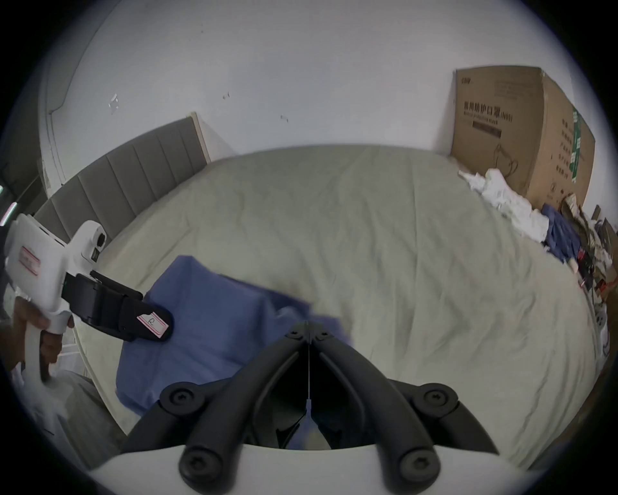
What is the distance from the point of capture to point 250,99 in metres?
0.770

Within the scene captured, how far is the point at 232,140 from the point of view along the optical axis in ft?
3.153

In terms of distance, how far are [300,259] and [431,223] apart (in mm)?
263

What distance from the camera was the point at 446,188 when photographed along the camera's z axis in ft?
1.344

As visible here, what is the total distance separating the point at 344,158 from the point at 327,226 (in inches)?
17.45

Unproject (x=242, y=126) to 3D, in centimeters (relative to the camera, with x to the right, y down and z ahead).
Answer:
(-39.6, -72.5, 89.1)

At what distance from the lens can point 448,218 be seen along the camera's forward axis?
310 millimetres

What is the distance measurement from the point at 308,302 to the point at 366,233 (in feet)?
0.519

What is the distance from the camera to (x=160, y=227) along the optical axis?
0.444m

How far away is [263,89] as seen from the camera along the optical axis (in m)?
0.725

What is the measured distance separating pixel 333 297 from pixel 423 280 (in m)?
0.129

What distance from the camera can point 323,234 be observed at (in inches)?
12.36

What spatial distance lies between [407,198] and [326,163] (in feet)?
1.112

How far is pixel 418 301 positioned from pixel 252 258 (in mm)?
253

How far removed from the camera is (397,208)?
35.2 centimetres

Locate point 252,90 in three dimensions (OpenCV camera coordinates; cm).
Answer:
(-31.2, -87.0, 73.3)

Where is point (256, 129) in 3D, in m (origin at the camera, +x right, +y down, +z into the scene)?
(-0.307, -0.693, 0.895)

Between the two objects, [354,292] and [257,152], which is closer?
[354,292]

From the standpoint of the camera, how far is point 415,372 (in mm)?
141

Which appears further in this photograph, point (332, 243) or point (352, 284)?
point (332, 243)

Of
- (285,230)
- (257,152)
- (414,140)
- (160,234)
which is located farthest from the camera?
(257,152)

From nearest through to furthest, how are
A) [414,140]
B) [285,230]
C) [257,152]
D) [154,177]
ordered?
[285,230] → [154,177] → [414,140] → [257,152]

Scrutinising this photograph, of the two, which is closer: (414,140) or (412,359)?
(412,359)
